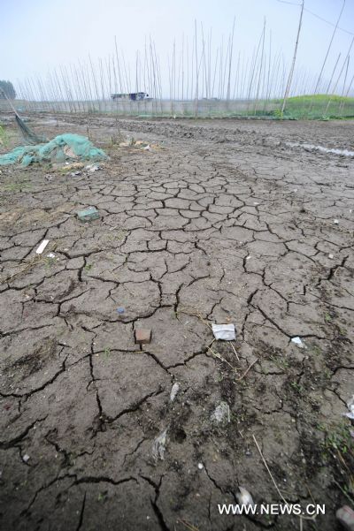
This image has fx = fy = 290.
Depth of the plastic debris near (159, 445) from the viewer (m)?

1.44 m

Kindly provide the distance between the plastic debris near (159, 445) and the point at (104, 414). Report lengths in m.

0.34 m

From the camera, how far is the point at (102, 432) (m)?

1.50 m

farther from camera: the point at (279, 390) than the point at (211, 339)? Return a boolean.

false

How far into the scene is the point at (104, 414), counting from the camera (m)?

1.57 m

